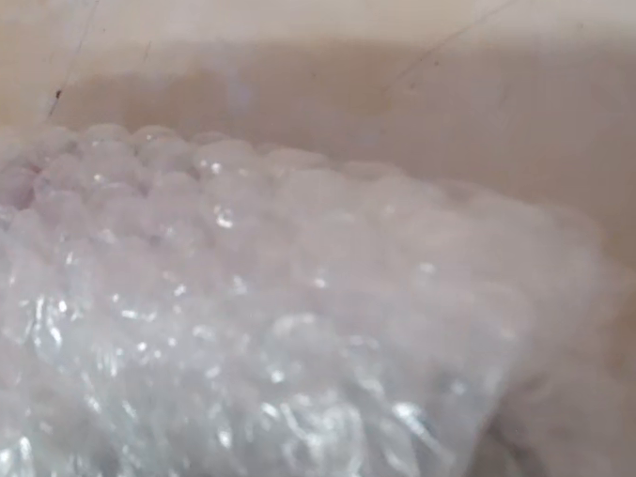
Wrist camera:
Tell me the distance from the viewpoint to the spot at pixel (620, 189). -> Around 10 centimetres.
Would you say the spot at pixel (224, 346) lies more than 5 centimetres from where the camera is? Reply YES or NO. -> YES.
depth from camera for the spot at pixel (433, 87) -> Around 11 centimetres.
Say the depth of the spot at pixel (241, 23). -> Around 12 centimetres.
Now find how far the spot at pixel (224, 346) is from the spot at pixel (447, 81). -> Around 5 centimetres.
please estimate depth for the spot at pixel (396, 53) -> Around 11 centimetres.
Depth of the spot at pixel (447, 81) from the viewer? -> Around 11 centimetres.
